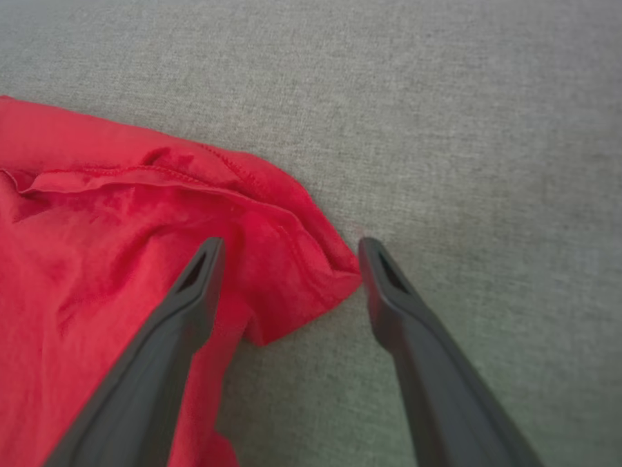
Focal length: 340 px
The distance between the lens and the spot at pixel x=150, y=108 is 17cm.
The distance separating the spot at pixel x=295, y=398 and the spot at pixel x=178, y=359 is roughly 7cm.
The camera is separated from the spot at pixel x=330, y=59 by 17cm.
Between the spot at pixel x=123, y=374 and the spot at pixel x=221, y=52, the distance is 17cm.
